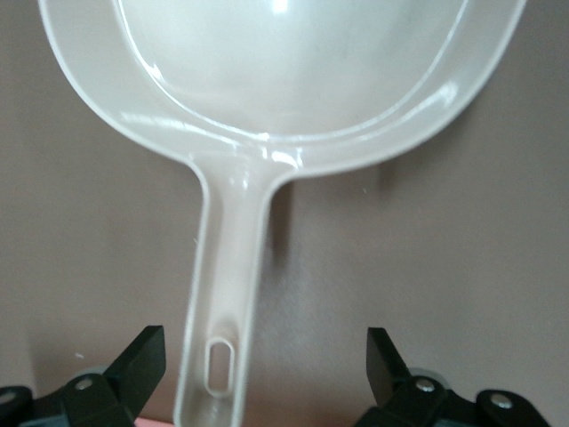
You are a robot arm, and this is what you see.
the dustpan handle at (223,302) compared to pixel (190,268), nearer:
The dustpan handle at (223,302)
pixel (68,181) to the dustpan handle at (223,302) straight line:
15.3 cm
straight-line distance pixel (13,234) to pixel (190,268):
13.6 cm
